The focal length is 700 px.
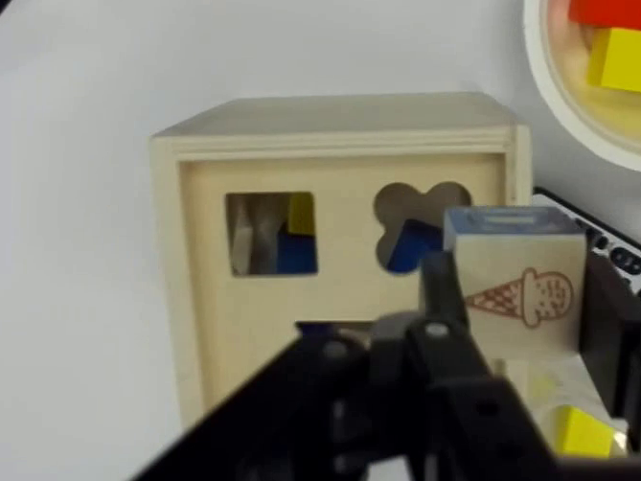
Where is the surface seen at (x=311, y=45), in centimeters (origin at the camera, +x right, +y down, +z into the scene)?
(-0.4, -10.6, 38.1)

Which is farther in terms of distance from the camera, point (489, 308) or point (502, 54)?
point (502, 54)

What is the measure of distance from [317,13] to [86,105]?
13.8 cm

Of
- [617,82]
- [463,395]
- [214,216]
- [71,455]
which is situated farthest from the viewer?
[71,455]

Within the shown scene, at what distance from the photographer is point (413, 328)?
0.420 ft

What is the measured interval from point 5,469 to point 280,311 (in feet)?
0.924

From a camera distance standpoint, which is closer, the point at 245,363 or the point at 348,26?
the point at 245,363

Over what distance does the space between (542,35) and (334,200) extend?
0.454 ft

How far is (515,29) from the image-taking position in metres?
0.371

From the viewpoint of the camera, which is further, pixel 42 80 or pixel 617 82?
pixel 42 80

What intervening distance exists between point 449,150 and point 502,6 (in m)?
0.155

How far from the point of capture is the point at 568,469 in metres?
0.092

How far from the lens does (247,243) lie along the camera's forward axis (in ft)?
1.002

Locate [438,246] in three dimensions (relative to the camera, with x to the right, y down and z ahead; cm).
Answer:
(5.0, 0.3, 29.6)

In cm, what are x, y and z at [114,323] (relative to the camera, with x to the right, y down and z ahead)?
(-12.4, 5.0, 44.1)

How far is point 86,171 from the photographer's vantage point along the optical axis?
414mm

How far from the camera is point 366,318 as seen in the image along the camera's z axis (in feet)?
0.973

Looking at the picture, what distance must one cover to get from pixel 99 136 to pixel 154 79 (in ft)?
0.153

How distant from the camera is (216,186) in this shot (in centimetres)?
28.3

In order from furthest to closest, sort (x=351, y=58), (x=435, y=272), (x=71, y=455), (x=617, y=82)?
(x=71, y=455) > (x=351, y=58) > (x=617, y=82) > (x=435, y=272)

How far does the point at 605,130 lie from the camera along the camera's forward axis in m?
0.345

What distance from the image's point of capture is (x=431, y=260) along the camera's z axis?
0.161 m

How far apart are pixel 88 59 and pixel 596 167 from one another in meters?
0.291
